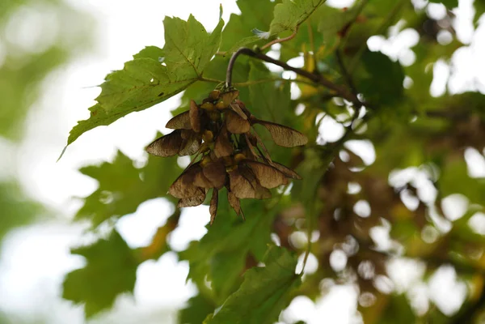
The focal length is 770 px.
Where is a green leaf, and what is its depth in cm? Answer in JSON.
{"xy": [154, 74], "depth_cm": 41.3}
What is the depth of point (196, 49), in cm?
41.5
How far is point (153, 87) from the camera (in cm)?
41.5
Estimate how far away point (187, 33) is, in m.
0.410
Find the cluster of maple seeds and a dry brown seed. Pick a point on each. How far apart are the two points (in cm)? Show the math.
Cluster of maple seeds: pixel (224, 153), depth ≈ 39.6 cm
Dry brown seed: pixel (284, 134), depth ≈ 41.7 cm
Offset in the image plane ≈ 3.4 cm
Depth offset = 41.7 - 39.6 = 2.1 cm
Straight-line distance = √(offset in the image plane² + depth offset²) = √(3.4² + 2.1²) = 4.0 cm
